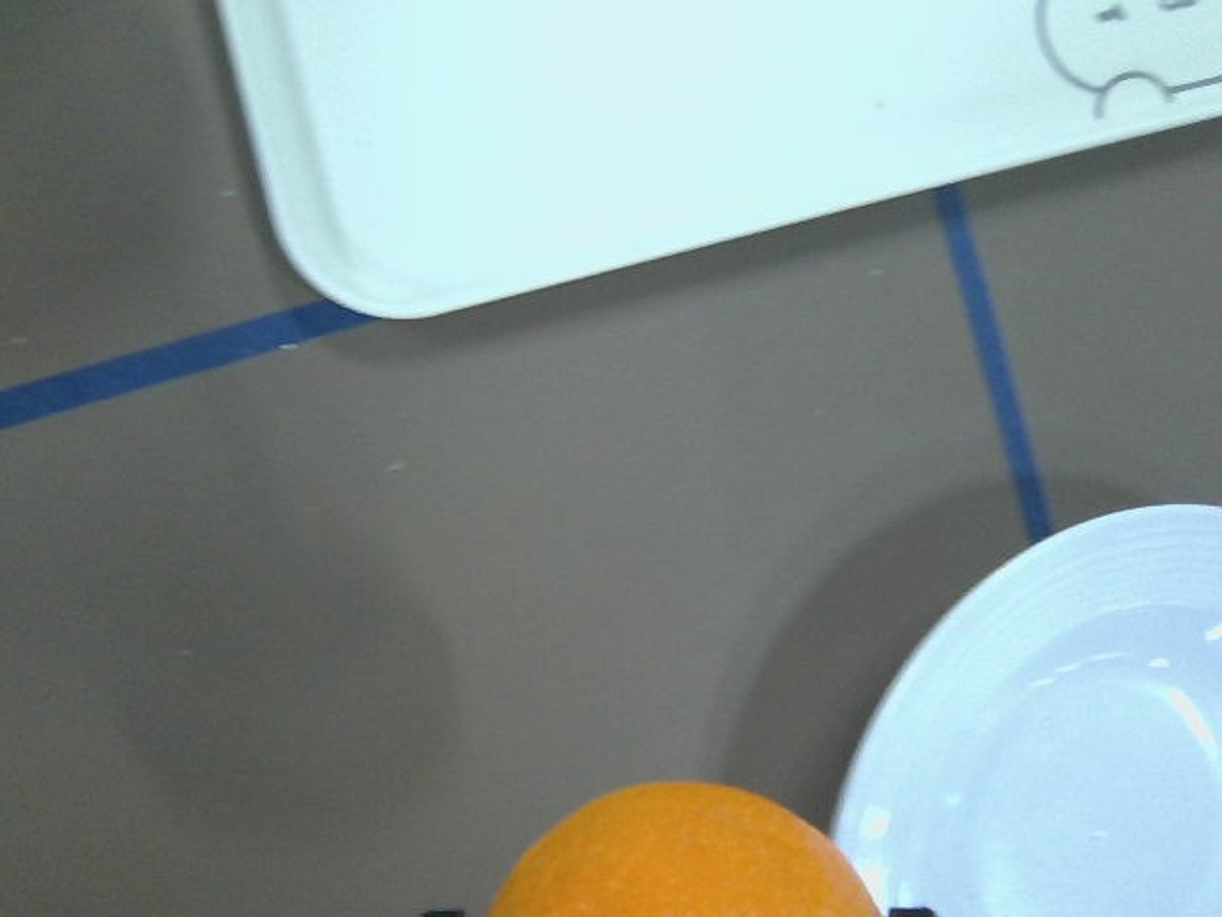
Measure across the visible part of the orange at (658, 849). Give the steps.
Actual size: about 5.4 cm
Edges: (529, 849), (837, 849)
Size in pixels = 837 - 529 = 308 px
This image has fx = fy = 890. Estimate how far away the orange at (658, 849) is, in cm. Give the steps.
Distance = focal length * actual size / size in pixels = 890 * 5.4 / 308 = 15.6 cm
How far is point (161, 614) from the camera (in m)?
0.239
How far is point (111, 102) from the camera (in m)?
0.239
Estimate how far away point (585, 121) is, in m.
0.262
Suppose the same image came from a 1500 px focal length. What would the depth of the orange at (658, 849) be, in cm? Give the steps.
Distance = focal length * actual size / size in pixels = 1500 * 5.4 / 308 = 26.3 cm
